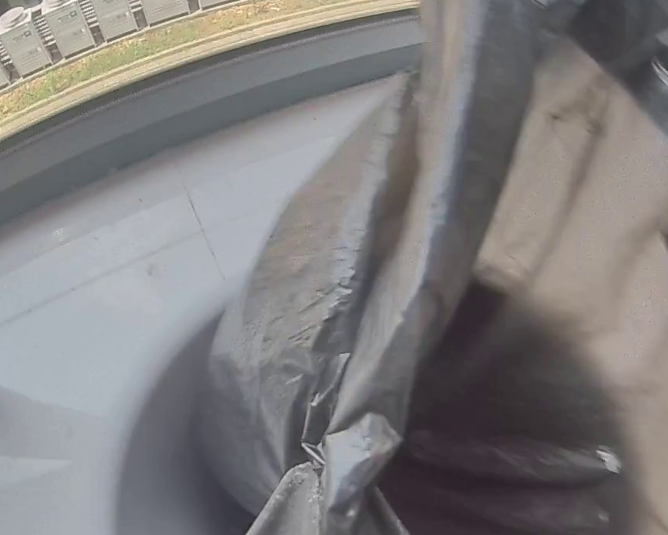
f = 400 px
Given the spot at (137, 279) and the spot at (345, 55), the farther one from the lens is the spot at (345, 55).
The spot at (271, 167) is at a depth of 0.49 meters.
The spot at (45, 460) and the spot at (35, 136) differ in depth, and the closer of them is the spot at (45, 460).
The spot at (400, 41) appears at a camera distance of 0.54 meters.
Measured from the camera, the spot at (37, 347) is 0.37 meters away.
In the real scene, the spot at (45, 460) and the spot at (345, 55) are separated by 0.61 meters, point to point.
